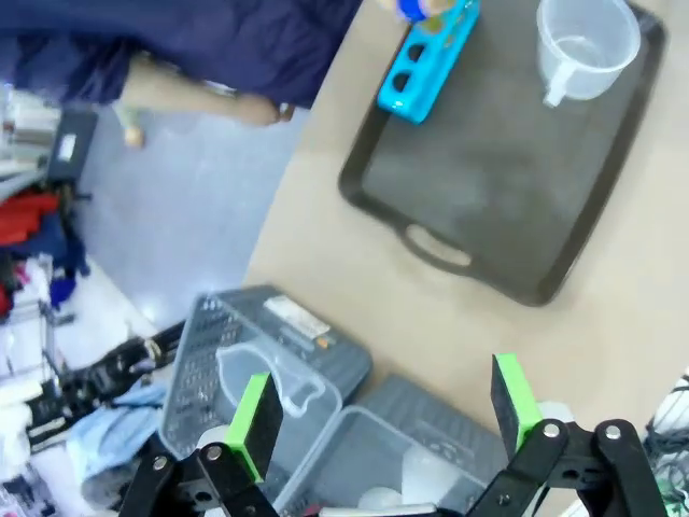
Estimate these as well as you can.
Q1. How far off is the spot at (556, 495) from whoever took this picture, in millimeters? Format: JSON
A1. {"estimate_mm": 428}

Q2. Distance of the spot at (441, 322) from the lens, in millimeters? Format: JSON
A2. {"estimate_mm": 468}

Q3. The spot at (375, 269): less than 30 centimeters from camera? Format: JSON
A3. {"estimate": false}

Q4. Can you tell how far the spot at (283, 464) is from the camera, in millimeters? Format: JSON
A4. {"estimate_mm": 599}

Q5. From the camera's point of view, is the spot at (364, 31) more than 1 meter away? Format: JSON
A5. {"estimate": false}

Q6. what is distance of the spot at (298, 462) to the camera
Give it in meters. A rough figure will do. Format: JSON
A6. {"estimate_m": 0.59}

